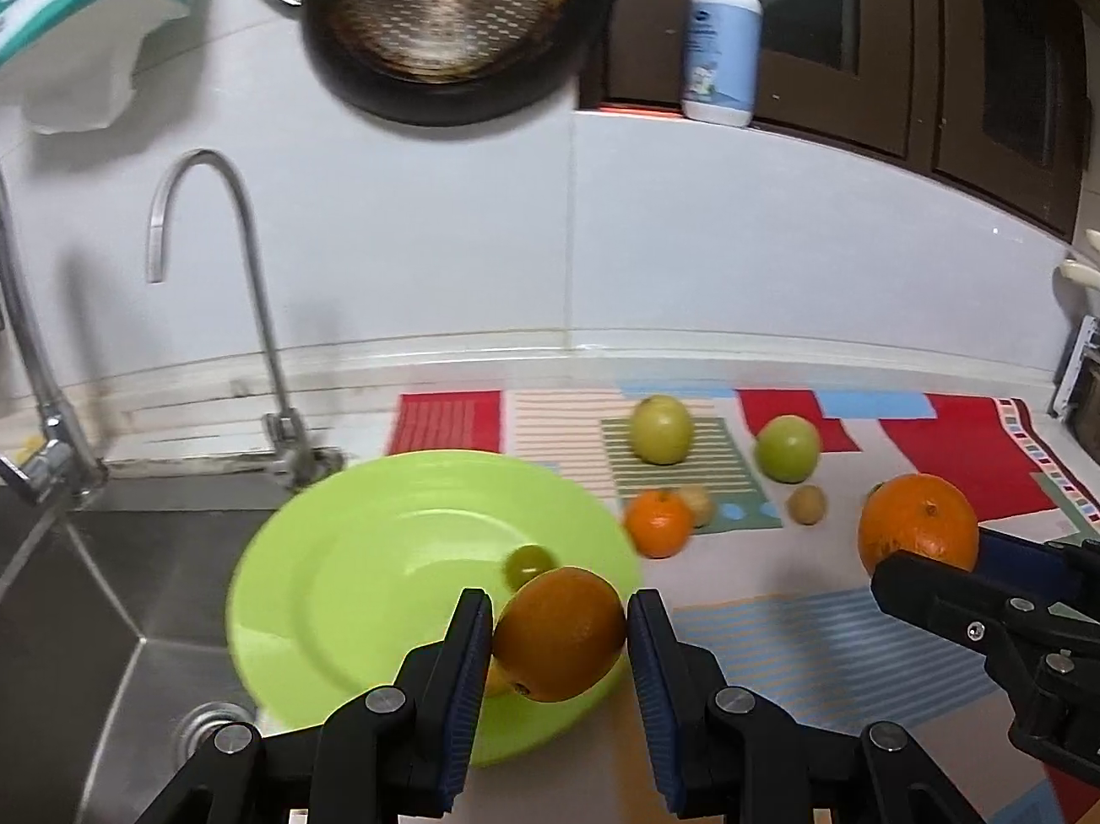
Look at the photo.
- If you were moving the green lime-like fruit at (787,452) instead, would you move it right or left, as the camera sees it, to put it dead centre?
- Left.
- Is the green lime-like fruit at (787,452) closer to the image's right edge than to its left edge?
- Yes.
